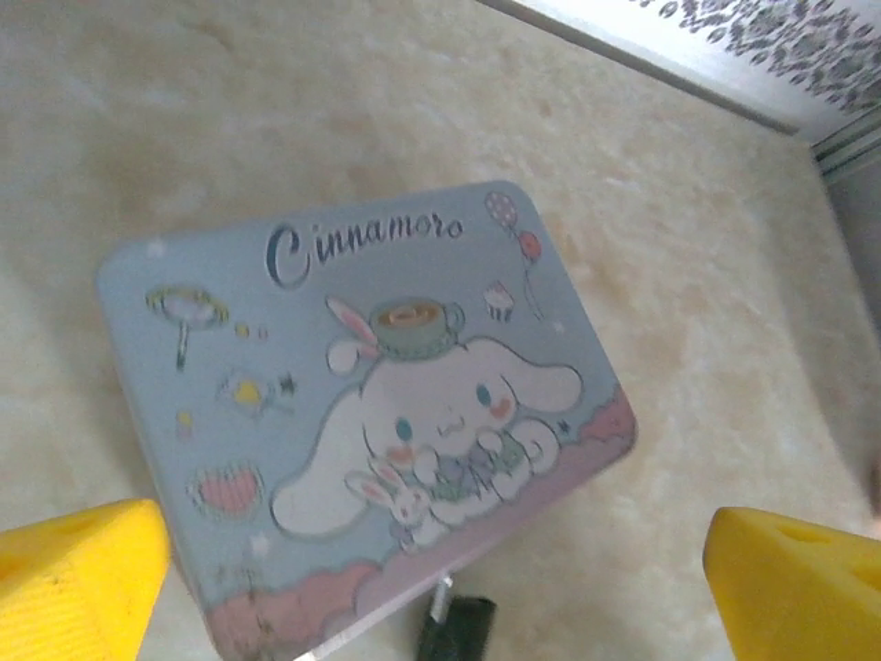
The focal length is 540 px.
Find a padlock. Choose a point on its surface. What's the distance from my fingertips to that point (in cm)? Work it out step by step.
Where the fingertips would meet: at (446, 530), depth ~ 9.3 cm
Padlock: at (461, 627), depth ~ 22.2 cm
Forward = object depth - fingertip depth = 22.2 - 9.3 = 12.9 cm
Right of the fingertips ~ 0.9 cm
Down from the fingertips ~ 8.8 cm
Straight-line distance = sqrt(forward**2 + right**2 + down**2) = sqrt(12.9**2 + 0.9**2 + 8.8**2) = 15.6 cm
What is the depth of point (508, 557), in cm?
26.3
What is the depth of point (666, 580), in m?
0.301
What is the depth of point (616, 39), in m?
0.461
